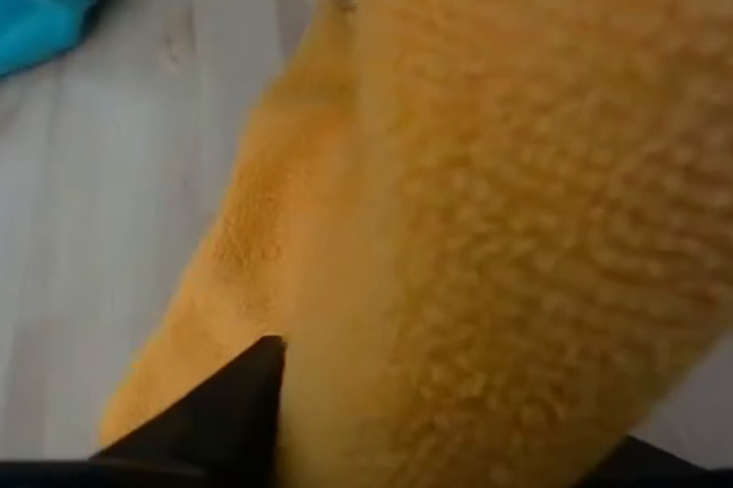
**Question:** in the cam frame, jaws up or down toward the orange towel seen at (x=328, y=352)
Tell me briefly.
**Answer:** Up, in its own frame.

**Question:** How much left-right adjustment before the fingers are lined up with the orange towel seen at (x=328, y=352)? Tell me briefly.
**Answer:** Roughly 0.008m to the left for the orange towel seen at (x=328, y=352).

